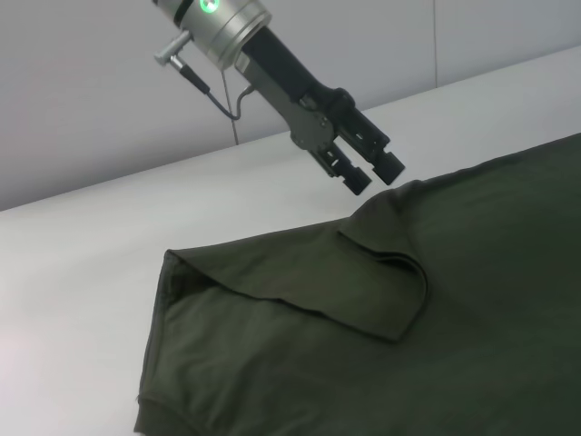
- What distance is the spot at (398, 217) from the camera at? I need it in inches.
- About 20.8 in from the camera.
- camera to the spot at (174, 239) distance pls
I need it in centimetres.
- Somewhere near 59.6 cm.
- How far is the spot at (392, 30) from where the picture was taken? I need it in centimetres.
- Roughly 93.8 cm.
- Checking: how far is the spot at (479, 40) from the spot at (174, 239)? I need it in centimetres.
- It comes to 71.0 cm.
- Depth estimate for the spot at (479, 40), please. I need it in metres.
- 1.006 m, roughly.
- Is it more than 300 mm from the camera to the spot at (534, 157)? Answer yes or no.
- Yes
